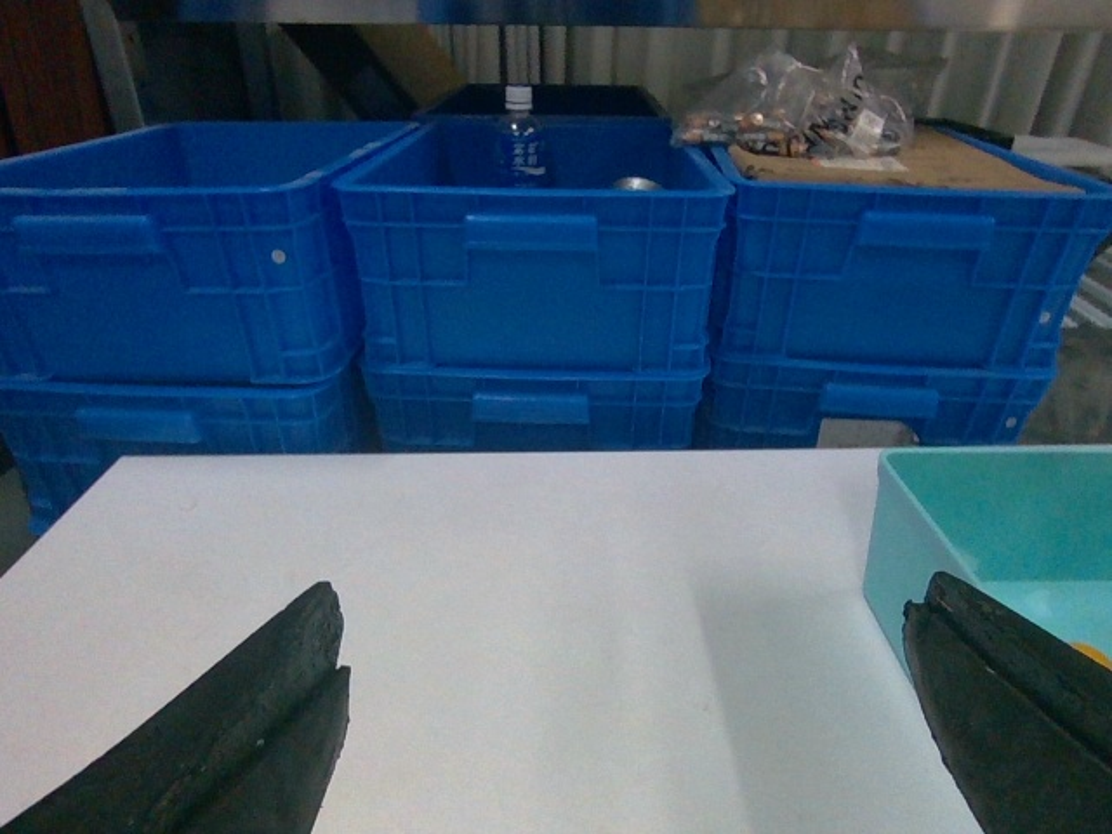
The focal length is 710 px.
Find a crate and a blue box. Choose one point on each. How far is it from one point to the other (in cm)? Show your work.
Crate: at (584, 273), depth ≈ 57.3 cm
Blue box: at (847, 273), depth ≈ 60.6 cm
Gap across the image ≈ 22.8 cm
Depth gap = 60.6 − 57.3 = 3.3 cm
Distance = √(gap across the image² + depth gap²) = √(22.8² + 3.3²) = 23.0 cm
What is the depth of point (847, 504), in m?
0.541
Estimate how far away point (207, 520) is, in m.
0.519
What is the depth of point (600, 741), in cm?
36.1
